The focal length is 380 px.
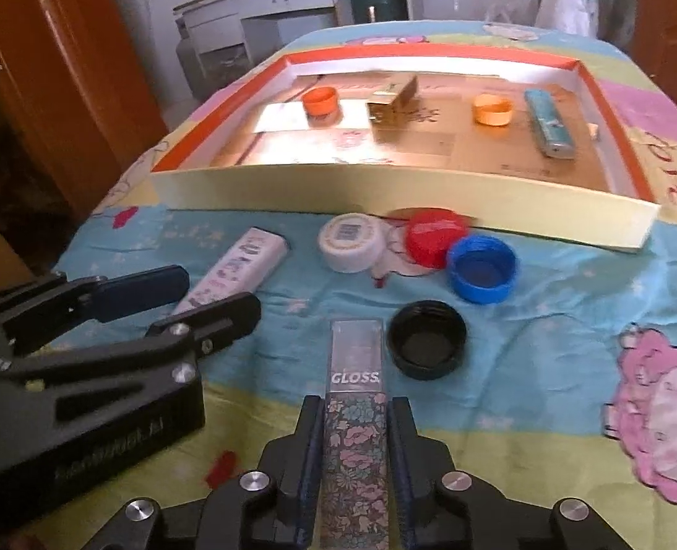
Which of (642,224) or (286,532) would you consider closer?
(286,532)

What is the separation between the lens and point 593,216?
5.81 inches

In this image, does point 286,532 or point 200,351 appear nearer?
point 286,532

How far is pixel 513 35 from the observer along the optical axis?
430 millimetres

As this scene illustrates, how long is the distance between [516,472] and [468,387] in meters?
0.04

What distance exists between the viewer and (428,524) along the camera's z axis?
0.206 feet

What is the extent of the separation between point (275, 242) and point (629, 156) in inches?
8.04

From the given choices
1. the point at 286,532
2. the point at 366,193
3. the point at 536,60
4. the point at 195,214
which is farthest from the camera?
the point at 536,60

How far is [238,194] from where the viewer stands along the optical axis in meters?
0.22

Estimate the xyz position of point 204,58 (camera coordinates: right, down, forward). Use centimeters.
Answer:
(-75.1, -121.3, 178.7)

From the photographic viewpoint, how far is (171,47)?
86.47 inches

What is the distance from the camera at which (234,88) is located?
407 millimetres

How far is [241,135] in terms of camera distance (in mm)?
298

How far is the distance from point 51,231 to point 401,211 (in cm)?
28.8

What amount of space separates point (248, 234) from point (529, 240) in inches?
5.60

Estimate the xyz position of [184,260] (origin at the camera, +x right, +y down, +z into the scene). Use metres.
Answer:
(-0.089, -0.010, 0.210)

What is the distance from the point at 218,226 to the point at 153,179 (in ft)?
0.21

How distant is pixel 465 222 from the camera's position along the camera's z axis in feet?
0.59

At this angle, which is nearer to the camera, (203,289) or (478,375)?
(478,375)

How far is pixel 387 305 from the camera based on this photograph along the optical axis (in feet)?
0.53

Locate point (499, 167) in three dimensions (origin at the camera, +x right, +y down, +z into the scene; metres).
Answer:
(0.095, -0.066, 0.209)

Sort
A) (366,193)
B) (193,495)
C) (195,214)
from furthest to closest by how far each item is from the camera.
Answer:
(195,214), (366,193), (193,495)

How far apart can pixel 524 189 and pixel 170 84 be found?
3.01 metres
